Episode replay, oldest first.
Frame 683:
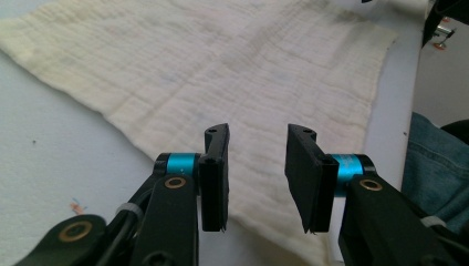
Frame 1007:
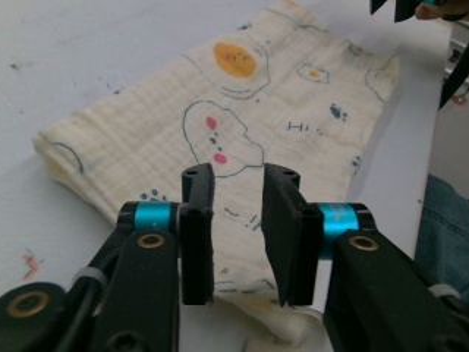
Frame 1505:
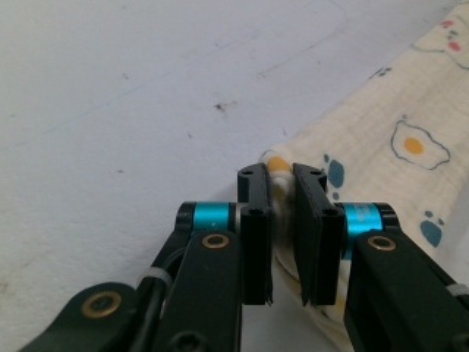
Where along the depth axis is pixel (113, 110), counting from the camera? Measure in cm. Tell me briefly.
The depth is 17.0 cm.
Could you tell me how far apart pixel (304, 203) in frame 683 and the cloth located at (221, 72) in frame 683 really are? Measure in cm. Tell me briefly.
It's about 14.4 cm.
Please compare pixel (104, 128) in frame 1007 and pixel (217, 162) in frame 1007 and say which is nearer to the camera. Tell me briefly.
Closer: pixel (104, 128) in frame 1007
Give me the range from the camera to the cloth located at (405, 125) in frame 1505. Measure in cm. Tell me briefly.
Looks like 17.4 cm.
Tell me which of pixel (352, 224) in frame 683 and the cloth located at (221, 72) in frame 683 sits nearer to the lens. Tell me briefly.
Pixel (352, 224) in frame 683, by the look of it.
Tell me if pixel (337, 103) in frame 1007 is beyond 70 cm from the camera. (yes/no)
No.
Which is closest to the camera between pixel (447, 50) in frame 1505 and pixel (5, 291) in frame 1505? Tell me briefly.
Looks like pixel (5, 291) in frame 1505.
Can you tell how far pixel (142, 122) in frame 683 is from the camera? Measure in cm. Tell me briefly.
About 15.8 cm.
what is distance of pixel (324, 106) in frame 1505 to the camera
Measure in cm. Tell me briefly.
Around 19.4 cm.
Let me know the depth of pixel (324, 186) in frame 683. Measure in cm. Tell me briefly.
It's about 7.3 cm away.
